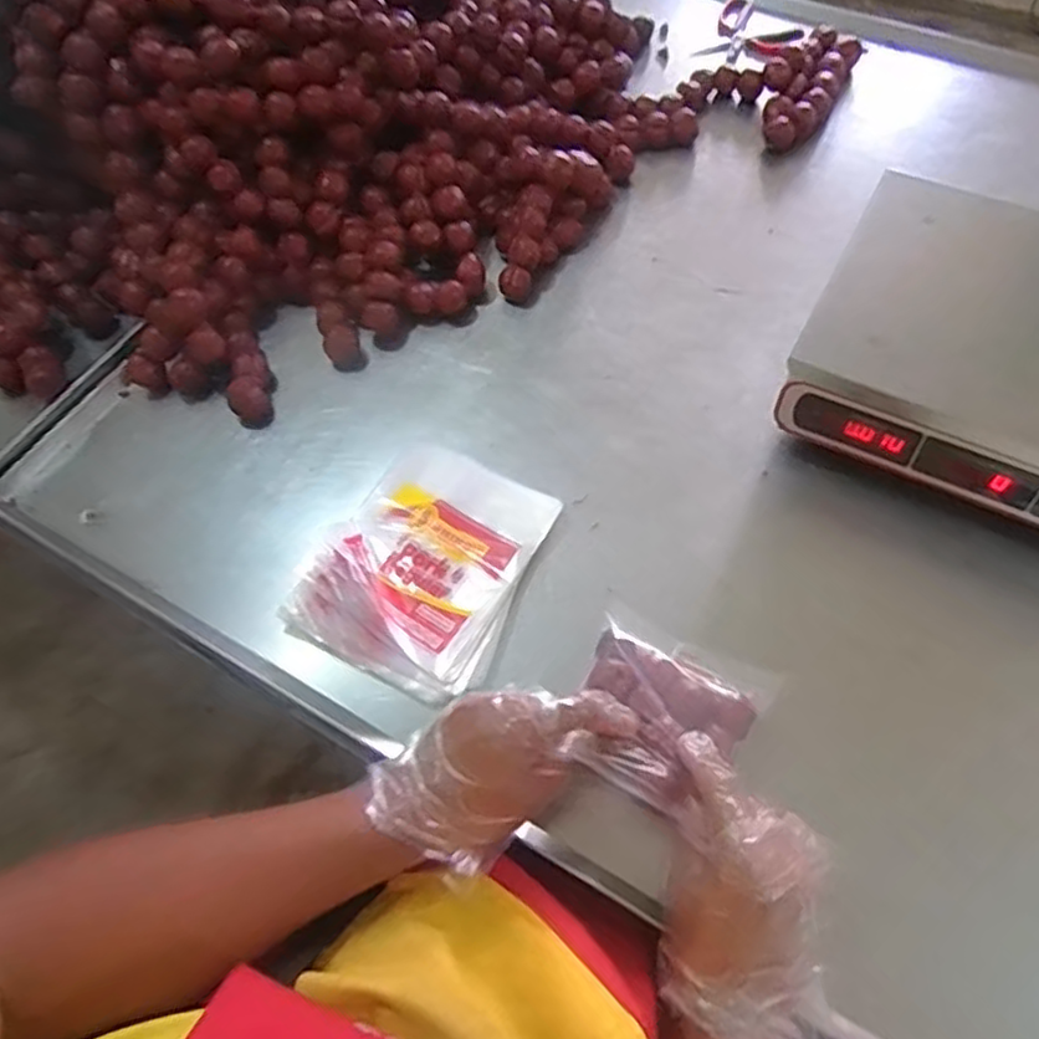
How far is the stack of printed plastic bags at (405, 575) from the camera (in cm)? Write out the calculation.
Edge pixels: (474, 459), (367, 673)
Physical size: about 20.2 cm
Size in the image = sqrt((474 - 367)^2 + (673 - 459)^2) = 239 px
Focal length: about 800 px
Depth = focal length * physical size / size in the image = 800 * 20.2 / 239 = 67.6 cm
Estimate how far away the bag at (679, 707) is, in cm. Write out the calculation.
Edge pixels: (601, 629), (770, 703)
Physical size: about 13.9 cm
Size in the image = sqrt((770 - 601)^2 + (703 - 629)^2) = 184 px
Depth = focal length * physical size / size in the image = 800 * 13.9 / 184 = 60.4 cm
